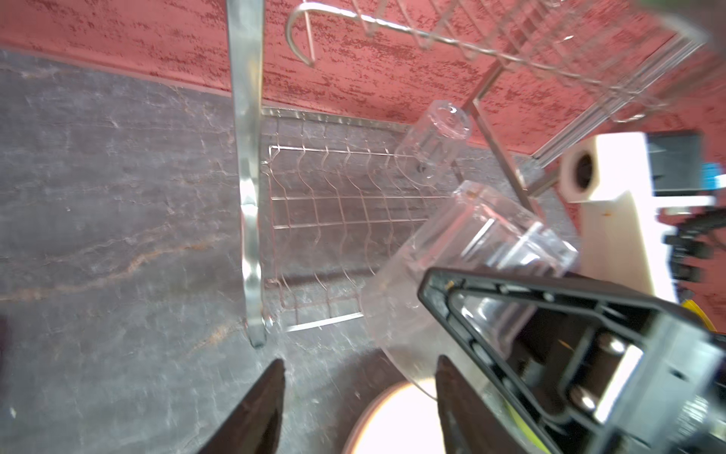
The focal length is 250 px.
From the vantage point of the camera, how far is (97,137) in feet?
1.048

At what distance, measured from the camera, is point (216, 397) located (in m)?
0.246

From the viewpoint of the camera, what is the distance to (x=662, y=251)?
117 millimetres

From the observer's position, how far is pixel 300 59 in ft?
1.264

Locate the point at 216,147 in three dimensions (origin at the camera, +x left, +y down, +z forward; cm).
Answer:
(20.8, -10.6, 37.0)

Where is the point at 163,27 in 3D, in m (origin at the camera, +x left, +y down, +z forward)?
(0.277, -0.262, 0.360)

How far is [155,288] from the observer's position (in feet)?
0.880

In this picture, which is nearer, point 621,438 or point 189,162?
point 621,438

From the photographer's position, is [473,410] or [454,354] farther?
[454,354]

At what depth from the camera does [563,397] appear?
9.8cm

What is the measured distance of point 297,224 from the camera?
35.7 cm

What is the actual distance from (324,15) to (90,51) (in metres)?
0.345

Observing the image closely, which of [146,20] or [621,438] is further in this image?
[146,20]

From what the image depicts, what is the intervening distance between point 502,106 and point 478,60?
146 millimetres

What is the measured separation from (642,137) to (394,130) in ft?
1.428

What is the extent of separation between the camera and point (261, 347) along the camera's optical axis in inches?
10.89

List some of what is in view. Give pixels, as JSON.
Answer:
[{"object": "tilted clear tumbler", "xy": [482, 243]}]

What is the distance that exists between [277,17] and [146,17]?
0.175 metres
